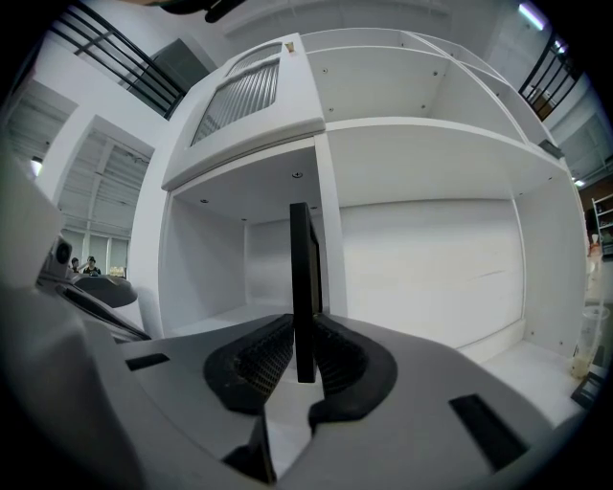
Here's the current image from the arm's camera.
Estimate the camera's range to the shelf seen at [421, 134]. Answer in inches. 5 in.
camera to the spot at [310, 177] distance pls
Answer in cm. 20 cm.
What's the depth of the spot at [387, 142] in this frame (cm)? 15 cm.
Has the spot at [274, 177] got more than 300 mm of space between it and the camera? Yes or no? No.
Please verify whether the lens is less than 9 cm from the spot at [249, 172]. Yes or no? No.
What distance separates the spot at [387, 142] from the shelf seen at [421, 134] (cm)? 5 cm.
